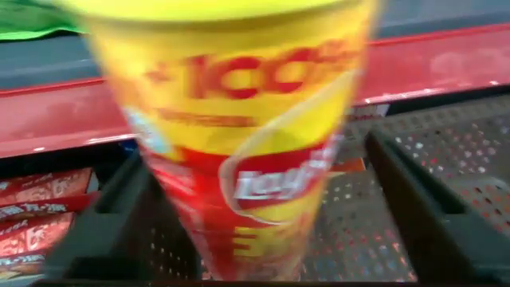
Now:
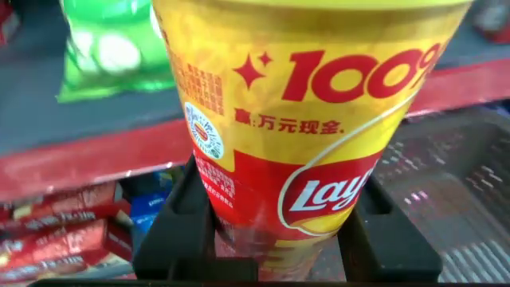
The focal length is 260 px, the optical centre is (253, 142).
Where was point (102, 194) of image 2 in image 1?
[74, 185]
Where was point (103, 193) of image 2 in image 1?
[76, 183]
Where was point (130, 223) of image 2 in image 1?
hidden
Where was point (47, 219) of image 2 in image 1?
[10, 209]
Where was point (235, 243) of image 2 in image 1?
on the gripper
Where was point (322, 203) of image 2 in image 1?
on the gripper
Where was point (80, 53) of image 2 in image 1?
out of view
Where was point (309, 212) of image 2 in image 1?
on the gripper
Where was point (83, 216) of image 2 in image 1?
[51, 208]
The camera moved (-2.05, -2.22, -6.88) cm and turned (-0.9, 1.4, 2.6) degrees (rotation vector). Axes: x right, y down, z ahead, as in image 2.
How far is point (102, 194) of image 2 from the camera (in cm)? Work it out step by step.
Same point in image 1: (74, 185)
Lens distortion: small
Without the rotation = (74, 185) rotated by (0.9, -1.4, -2.6) degrees = (67, 190)
Disparity in x = 67 - 102 = -35 px
Pixels from centre = 67 - 253 = -186 px
Depth = (focal length · move right - pixels from centre · move ahead) / disparity = (260 · (-2.05) - (-186) · (-6.88)) / (-35) = (-533 - 1279.68) / (-35) = -1812.68 / (-35) = 51.8 cm
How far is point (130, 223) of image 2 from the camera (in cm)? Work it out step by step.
Same point in image 1: hidden, so can't triangulate
Depth ≈ 55.0 cm
